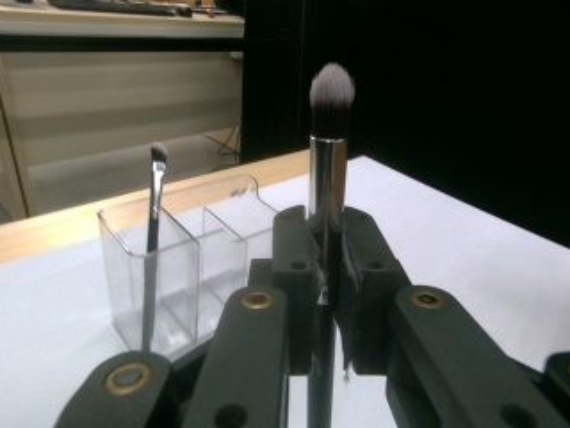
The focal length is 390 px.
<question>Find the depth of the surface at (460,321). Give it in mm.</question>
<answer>It's roughly 65 mm from the lens.</answer>
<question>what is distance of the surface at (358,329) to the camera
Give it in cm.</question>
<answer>Estimated at 7.9 cm.</answer>
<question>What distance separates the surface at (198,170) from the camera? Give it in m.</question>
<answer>Somewhere near 2.048 m.</answer>
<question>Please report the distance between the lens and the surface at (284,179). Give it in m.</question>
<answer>Approximately 0.611 m.</answer>
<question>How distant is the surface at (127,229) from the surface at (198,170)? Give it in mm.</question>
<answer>roughly 1829 mm</answer>
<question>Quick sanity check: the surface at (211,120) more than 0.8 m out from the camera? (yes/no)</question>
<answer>Yes</answer>
